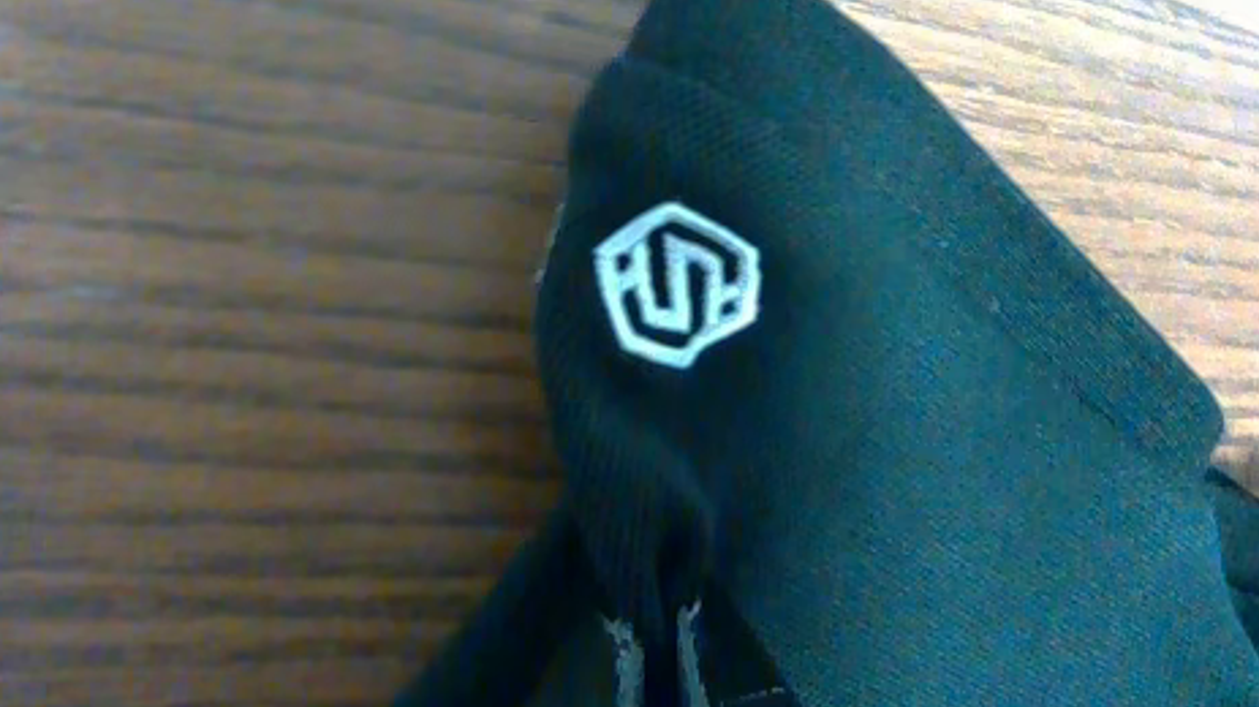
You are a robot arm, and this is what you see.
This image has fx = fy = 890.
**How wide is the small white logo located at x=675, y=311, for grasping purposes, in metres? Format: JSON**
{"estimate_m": 0.02}

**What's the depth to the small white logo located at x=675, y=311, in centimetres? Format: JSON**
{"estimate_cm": 11}

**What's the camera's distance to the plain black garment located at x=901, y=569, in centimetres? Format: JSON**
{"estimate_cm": 11}

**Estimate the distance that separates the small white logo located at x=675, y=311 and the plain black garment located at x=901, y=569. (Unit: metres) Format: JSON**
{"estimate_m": 0.04}

